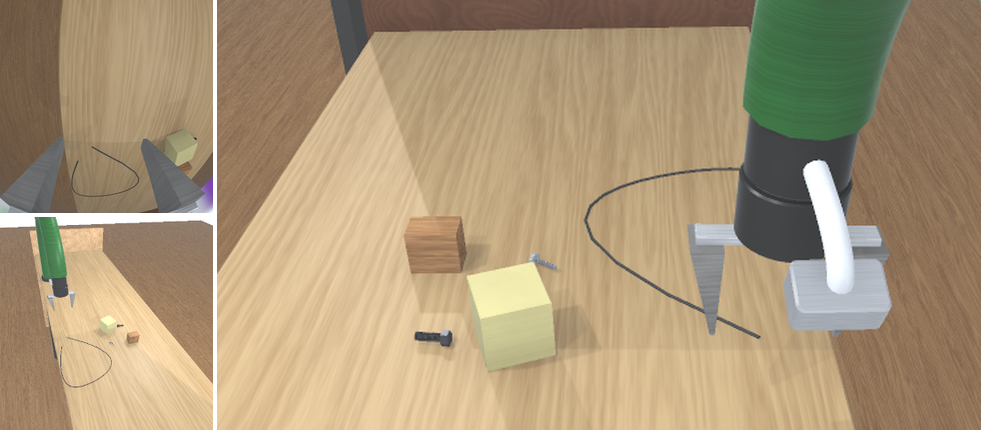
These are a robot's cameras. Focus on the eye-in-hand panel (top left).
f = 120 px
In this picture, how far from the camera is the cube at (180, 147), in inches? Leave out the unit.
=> 8.3
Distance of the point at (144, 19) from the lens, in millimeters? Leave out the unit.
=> 147
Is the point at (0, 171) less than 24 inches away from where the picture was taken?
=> nope
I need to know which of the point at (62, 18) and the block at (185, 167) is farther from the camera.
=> block at (185, 167)
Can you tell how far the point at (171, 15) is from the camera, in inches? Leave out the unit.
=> 5.7
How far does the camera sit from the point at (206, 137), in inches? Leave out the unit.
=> 11.3
